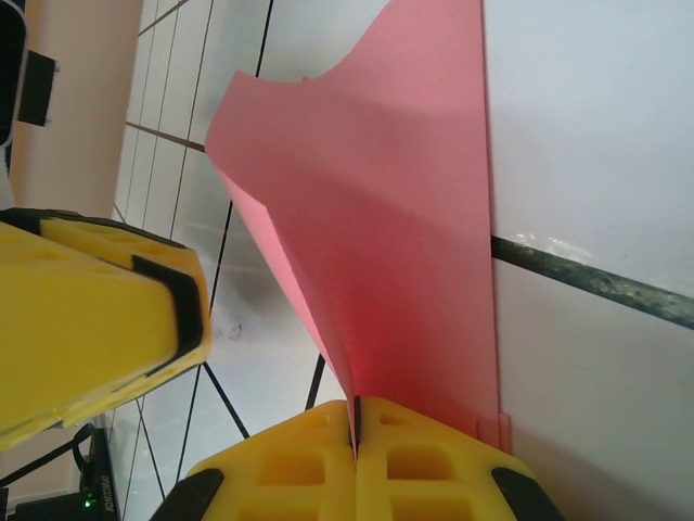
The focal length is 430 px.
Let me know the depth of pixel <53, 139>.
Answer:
512 mm
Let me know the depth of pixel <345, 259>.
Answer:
114 mm
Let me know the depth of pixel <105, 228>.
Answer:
129 mm
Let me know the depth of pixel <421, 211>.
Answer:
96 mm
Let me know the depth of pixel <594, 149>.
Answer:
69 mm
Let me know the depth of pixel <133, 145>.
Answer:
452 mm
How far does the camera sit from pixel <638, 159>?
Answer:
64 mm
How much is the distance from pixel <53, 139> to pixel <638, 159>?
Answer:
614 mm
